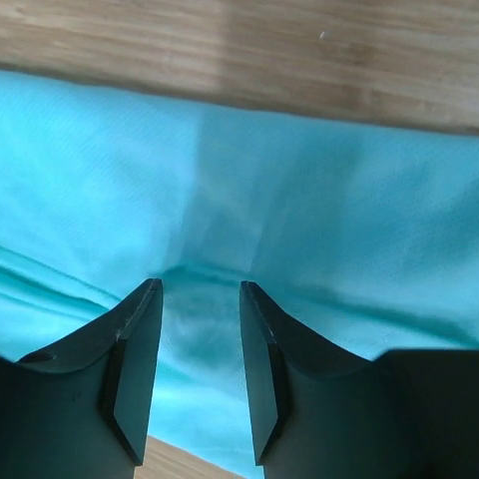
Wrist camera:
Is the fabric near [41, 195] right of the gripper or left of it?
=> Left.
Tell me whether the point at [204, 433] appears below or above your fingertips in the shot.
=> Below.
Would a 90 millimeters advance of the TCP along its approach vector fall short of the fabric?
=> No.
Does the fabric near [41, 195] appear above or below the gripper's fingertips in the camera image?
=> Above.
